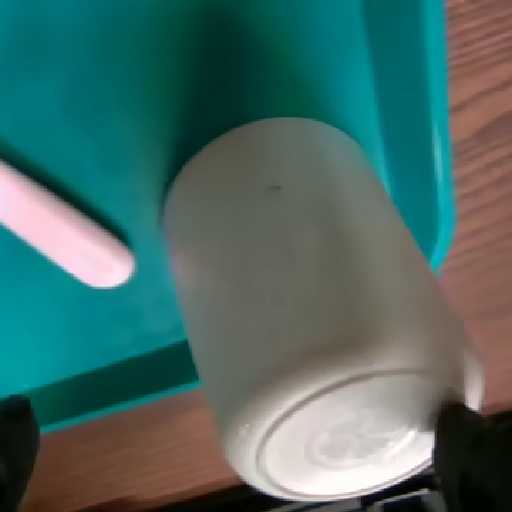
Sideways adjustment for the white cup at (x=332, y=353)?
right by 19 mm
